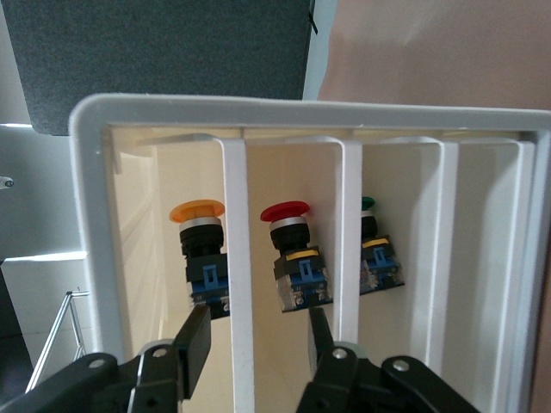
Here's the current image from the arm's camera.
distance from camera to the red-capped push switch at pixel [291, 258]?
approx. 9 inches

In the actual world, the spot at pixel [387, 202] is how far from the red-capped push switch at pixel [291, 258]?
approx. 4 inches

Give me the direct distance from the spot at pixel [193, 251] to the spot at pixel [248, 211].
approx. 3 inches

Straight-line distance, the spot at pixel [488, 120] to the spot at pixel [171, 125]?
approx. 7 inches

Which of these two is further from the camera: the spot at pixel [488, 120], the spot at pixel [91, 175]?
the spot at pixel [488, 120]

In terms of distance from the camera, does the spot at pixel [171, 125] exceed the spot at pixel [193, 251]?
no

